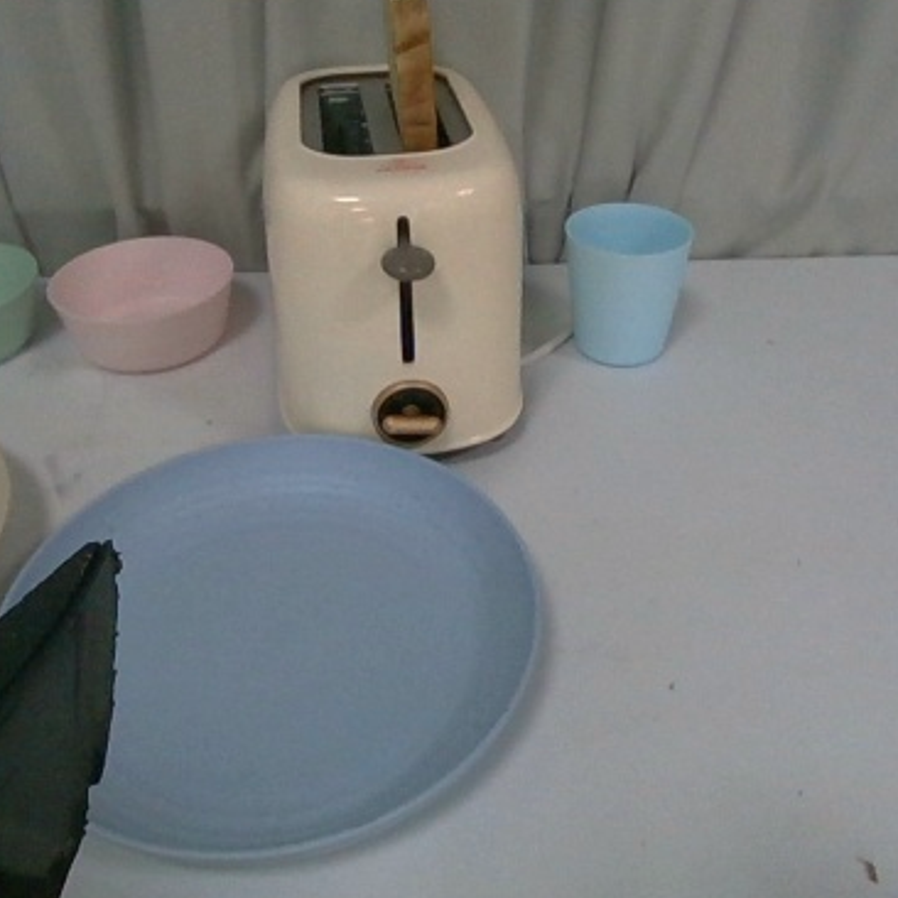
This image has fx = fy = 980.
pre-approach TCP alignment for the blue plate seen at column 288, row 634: 6 cm left, 26 cm down
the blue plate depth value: 43 cm
